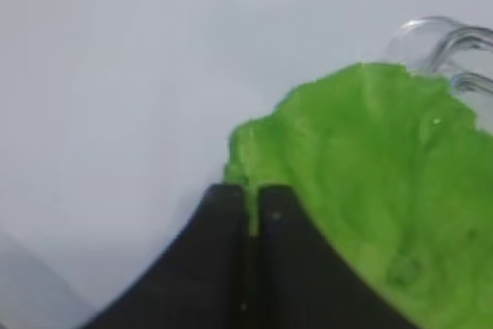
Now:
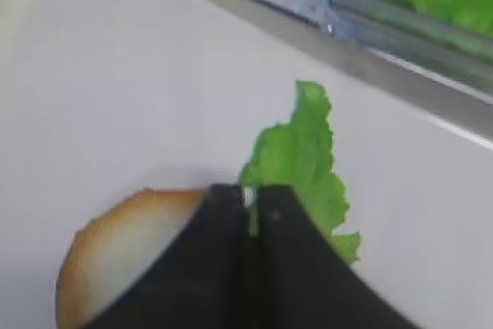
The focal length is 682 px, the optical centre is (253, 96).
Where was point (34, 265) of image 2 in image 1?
out of view
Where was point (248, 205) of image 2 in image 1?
on the gripper
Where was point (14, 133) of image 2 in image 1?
out of view
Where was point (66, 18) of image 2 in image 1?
out of view
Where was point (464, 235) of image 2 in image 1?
out of view
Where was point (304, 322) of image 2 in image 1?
on the gripper
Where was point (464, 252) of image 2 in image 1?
out of view
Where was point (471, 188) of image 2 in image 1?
out of view
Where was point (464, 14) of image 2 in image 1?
out of view
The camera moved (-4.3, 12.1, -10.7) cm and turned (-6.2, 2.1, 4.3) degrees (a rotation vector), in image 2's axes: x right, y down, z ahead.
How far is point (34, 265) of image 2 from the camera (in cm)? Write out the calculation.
Match in image 1: out of view, so can't triangulate
Depth by eye ≈ 31.4 cm
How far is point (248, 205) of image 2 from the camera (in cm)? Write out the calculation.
Match in image 1: it moves with the camera, so can't triangulate
Depth by eye ≈ 11.0 cm
